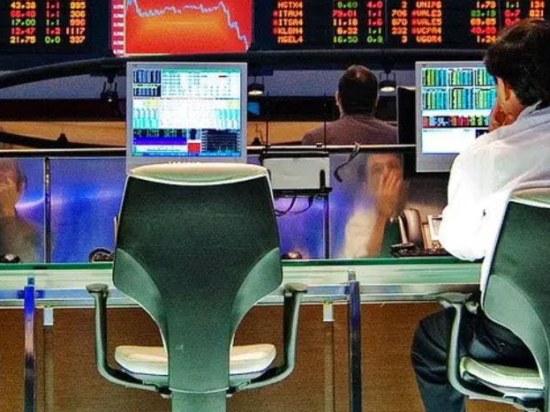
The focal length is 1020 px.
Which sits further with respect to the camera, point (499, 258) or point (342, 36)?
point (342, 36)

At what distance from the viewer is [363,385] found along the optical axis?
3.36 meters

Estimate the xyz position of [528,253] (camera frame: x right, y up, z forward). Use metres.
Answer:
(0.58, -0.11, 2.40)

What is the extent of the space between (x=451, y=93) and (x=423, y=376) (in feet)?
4.53

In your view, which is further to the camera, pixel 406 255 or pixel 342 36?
pixel 342 36

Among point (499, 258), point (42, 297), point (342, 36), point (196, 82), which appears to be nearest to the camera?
point (499, 258)

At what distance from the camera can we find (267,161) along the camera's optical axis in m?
3.86

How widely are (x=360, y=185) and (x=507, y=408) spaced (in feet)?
3.60

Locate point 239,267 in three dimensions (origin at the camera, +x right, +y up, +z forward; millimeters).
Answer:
(-87, -152, 2506)

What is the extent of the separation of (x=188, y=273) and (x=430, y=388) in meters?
0.79

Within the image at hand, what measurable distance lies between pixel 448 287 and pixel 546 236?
101cm

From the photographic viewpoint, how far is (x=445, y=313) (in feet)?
8.86

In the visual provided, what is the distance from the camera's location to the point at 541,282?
2.41m

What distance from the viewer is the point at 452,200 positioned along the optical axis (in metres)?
2.66

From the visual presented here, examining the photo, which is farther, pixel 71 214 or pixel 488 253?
pixel 71 214

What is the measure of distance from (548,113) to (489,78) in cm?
129

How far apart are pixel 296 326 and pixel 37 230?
1705mm

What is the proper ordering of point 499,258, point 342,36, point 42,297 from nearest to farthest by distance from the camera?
1. point 499,258
2. point 42,297
3. point 342,36

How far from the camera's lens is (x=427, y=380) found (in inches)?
111

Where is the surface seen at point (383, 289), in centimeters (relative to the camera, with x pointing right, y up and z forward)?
(34, -27, 329)

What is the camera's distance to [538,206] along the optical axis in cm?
236

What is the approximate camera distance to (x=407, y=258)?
2744mm

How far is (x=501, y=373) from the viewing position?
2536 mm
